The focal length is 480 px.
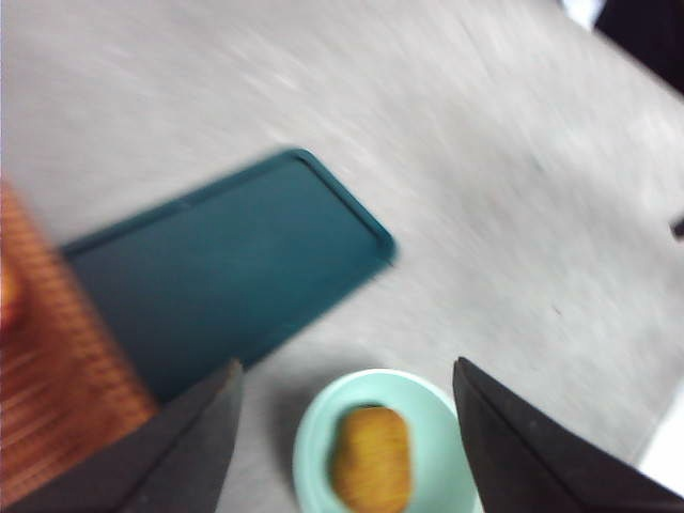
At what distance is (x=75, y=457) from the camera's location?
0.976 ft

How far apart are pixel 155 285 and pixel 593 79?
67.0 cm

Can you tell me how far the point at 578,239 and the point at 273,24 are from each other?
17.31 inches

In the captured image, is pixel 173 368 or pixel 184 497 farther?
pixel 173 368

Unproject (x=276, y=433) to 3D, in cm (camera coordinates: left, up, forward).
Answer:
(5.3, -12.6, 34.8)

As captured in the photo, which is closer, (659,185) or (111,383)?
(111,383)

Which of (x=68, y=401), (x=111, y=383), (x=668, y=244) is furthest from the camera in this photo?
(x=668, y=244)

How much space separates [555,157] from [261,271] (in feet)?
1.305

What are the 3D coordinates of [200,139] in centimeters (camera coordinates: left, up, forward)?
(14.6, 11.5, 47.4)

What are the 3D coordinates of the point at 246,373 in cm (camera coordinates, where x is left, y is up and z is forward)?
(7.8, -8.7, 36.4)

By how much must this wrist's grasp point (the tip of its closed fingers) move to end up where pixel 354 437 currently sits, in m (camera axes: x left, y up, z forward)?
(-0.002, -0.088, 0.194)

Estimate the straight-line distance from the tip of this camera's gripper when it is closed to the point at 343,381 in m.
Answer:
0.215

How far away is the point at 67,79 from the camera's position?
474mm

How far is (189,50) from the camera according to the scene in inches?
21.13

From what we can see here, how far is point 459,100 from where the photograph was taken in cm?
60.8

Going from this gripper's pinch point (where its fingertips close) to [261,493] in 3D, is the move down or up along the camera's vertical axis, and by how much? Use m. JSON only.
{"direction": "down", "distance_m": 0.128}

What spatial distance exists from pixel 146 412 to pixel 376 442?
0.142 meters

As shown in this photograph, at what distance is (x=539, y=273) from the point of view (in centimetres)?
48.9

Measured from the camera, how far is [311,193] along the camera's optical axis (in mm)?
468

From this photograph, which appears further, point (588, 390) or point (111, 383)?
point (588, 390)

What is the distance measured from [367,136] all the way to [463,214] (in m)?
0.136

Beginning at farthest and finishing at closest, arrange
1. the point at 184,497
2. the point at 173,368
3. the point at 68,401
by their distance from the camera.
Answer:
the point at 173,368, the point at 68,401, the point at 184,497

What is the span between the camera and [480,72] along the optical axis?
652 millimetres

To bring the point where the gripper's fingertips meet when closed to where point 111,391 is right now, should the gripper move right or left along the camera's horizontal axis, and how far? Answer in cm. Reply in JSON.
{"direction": "left", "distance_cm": 13.6}

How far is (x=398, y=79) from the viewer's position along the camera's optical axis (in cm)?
60.0

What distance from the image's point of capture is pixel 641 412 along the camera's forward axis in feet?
1.416

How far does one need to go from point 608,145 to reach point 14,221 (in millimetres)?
652
